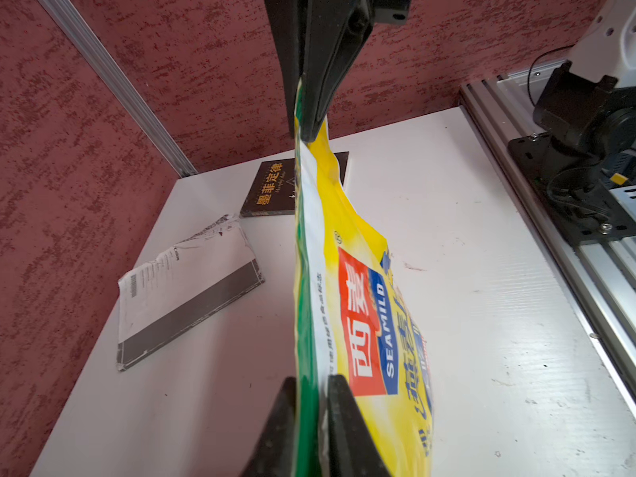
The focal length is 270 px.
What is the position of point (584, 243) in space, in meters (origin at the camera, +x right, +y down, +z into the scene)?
(0.326, 0.006, 0.332)

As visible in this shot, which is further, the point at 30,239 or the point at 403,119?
the point at 403,119

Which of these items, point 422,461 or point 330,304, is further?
point 422,461

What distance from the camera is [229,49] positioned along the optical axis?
552mm

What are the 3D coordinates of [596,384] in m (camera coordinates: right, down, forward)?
(0.267, 0.131, 0.261)

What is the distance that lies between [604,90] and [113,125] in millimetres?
802

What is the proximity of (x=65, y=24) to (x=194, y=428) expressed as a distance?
70.7cm

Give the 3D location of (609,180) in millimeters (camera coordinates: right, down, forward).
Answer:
(405, -75, 375)

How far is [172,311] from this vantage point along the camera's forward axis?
445 mm

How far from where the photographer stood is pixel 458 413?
276 millimetres

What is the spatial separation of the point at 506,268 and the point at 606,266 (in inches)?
3.86

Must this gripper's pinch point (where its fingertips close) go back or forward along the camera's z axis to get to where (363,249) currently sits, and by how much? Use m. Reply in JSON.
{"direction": "forward", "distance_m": 0.082}

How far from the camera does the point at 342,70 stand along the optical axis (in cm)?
16.6

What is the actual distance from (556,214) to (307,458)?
430 mm

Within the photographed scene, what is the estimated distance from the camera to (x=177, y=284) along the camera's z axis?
476mm

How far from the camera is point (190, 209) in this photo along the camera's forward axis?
62.0 cm

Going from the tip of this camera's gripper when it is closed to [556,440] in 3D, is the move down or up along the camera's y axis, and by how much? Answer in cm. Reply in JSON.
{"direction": "down", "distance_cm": 12.2}

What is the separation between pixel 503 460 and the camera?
248 millimetres

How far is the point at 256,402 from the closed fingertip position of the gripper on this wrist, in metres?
0.29

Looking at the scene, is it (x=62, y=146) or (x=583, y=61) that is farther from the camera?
(x=62, y=146)

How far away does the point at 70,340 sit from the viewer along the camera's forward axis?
450 millimetres

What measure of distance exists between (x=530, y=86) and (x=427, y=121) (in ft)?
0.64

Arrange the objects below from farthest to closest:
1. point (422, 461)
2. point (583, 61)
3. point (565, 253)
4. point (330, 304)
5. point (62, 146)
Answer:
1. point (62, 146)
2. point (565, 253)
3. point (583, 61)
4. point (422, 461)
5. point (330, 304)

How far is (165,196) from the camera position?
27.52 inches

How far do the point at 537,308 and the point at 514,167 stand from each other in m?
0.22

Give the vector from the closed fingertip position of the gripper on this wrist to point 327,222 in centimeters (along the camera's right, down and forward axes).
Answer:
(0.6, -5.8, 4.7)

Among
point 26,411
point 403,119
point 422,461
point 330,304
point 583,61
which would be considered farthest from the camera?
point 403,119
